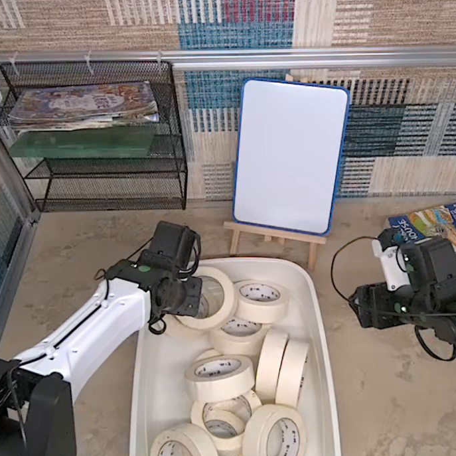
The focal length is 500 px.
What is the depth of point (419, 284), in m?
0.675
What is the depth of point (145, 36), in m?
0.944
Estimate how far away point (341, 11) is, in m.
0.918
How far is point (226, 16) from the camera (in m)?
0.923
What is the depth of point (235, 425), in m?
0.847
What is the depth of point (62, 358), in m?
0.500
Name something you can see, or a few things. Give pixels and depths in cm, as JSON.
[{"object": "green book on shelf", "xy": [29, 143], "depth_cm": 104.7}, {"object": "white board blue frame", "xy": [290, 146], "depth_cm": 101.3}, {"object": "small wooden easel", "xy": [313, 240], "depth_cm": 105.8}, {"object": "flat tape roll", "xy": [228, 376], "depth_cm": 82.0}, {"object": "black wire mesh shelf", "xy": [109, 136], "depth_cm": 106.0}, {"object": "tape roll", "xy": [226, 419], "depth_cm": 85.5}]
